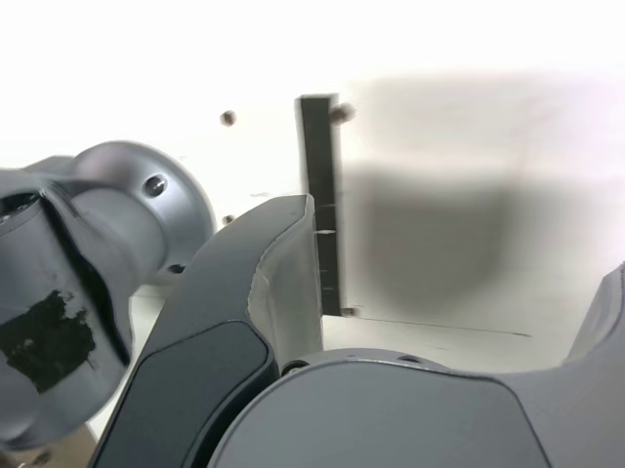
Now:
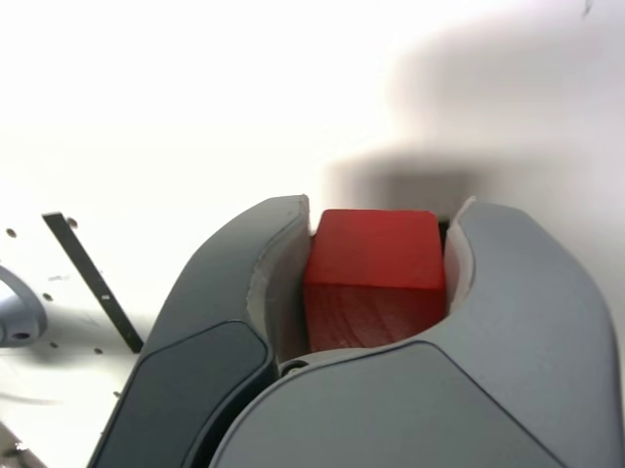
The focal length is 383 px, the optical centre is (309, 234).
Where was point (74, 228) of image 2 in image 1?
[340, 122]
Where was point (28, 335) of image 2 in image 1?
[183, 270]
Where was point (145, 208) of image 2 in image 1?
[480, 105]
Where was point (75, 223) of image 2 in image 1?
[347, 114]
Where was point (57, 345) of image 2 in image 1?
hidden
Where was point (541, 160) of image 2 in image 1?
out of view
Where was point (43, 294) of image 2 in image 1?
[225, 217]
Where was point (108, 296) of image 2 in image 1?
[331, 231]
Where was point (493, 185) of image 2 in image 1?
out of view
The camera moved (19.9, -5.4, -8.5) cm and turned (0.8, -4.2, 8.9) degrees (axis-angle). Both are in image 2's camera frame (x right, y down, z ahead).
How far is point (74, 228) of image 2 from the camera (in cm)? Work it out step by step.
Same point in image 1: (340, 122)
Lens distortion: small
With the camera's turn undone = (340, 122) rotated by (-0.8, 4.2, -8.9) degrees = (351, 121)
Parallax in x = 351 - 74 = 277 px
Pixels from centre = 351 - 309 = 42 px
Depth = (focal length * move right - pixels from centre * move ahead) / parallax = (383 * 19.9 - 42 * (-8.5)) / 277 = (7621.7 - (-357)) / 277 = 7978.7 / 277 = 28.8 cm
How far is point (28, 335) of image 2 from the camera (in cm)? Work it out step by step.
Same point in image 1: (183, 270)
Lens distortion: small
With the camera's turn undone = (183, 270) rotated by (-0.8, 4.2, -8.9) degrees = (220, 291)
Parallax in x = 220 - 28 = 192 px
Pixels from centre = 220 - 309 = -89 px
Depth = (focal length * move right - pixels from centre * move ahead) / parallax = (383 * 19.9 - (-89) * (-8.5)) / 192 = (7621.7 - 756.5) / 192 = 6865.2 / 192 = 35.8 cm
